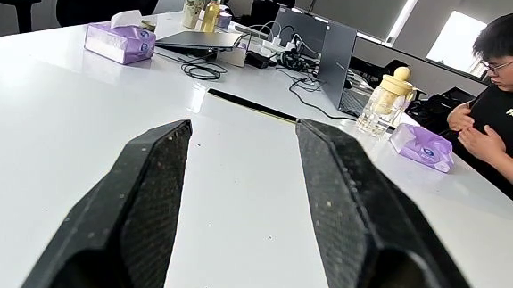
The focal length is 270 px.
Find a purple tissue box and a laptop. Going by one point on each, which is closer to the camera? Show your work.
Purple tissue box: pixel (127, 45), depth ≈ 56.2 cm
Laptop: pixel (349, 102), depth ≈ 89.9 cm
Depths: 56.2 < 89.9
Closer: purple tissue box
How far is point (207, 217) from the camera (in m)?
0.284
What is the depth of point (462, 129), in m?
0.830
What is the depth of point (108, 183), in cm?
6.1
